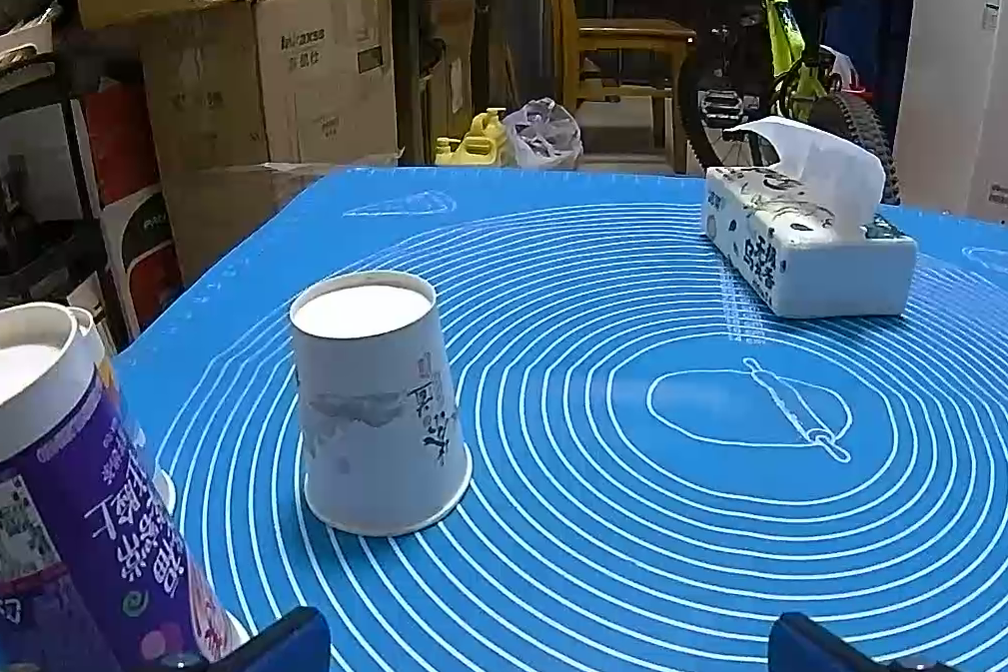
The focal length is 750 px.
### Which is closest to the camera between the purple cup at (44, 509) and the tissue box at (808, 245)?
The purple cup

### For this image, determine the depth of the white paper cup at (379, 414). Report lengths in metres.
0.24 metres

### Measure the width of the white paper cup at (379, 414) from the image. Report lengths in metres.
0.06 metres

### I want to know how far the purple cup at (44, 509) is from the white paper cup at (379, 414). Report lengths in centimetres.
12 centimetres

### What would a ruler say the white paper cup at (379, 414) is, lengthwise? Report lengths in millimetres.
97 millimetres

